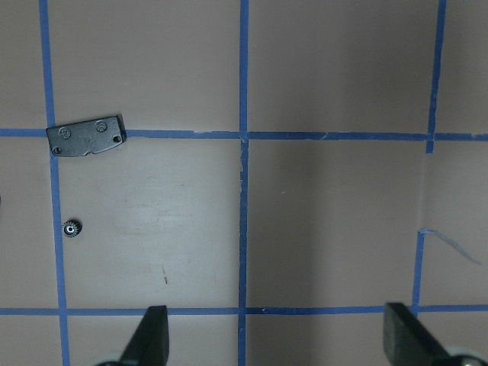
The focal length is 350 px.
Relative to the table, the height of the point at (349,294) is 0.0 centimeters.
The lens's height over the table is 45.3 centimeters.
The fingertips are 30.3 centimeters off the table.
